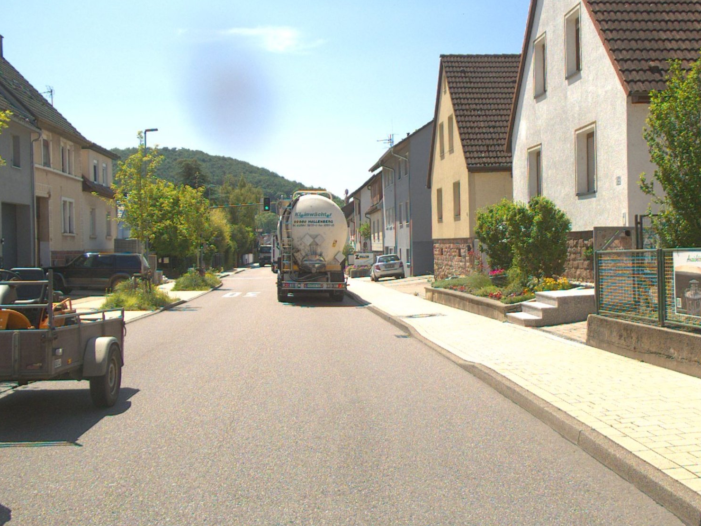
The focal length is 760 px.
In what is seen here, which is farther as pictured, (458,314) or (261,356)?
(458,314)

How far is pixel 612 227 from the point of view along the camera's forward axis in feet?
46.7

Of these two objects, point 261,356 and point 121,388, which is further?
point 261,356

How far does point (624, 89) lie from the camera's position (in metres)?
15.3

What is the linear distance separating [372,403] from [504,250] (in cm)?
1320

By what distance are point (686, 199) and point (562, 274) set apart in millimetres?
8946

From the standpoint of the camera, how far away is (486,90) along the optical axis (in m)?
31.8

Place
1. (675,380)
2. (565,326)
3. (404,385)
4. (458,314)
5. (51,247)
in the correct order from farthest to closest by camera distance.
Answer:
(51,247), (458,314), (565,326), (404,385), (675,380)

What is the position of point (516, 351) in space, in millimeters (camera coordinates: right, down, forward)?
(2490, 1263, 11425)

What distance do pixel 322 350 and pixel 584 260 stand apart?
8.14 metres

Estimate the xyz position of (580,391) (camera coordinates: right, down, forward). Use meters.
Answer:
(2.37, 1.26, 7.84)

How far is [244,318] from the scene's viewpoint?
20.2 m

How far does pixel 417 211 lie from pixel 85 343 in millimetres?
37546

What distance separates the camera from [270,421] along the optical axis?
23.6 feet

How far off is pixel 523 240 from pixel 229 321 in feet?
24.7

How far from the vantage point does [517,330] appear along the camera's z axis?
1394 centimetres

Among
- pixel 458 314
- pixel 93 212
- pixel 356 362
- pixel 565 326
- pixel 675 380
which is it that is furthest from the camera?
pixel 93 212

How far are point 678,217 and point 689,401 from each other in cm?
472

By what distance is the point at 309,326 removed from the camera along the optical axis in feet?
58.1

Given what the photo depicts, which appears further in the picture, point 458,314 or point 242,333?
point 458,314

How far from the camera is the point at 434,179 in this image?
36591 millimetres

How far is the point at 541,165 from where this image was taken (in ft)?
70.2

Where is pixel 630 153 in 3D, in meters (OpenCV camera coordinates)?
(5.68, -2.12, 15.37)
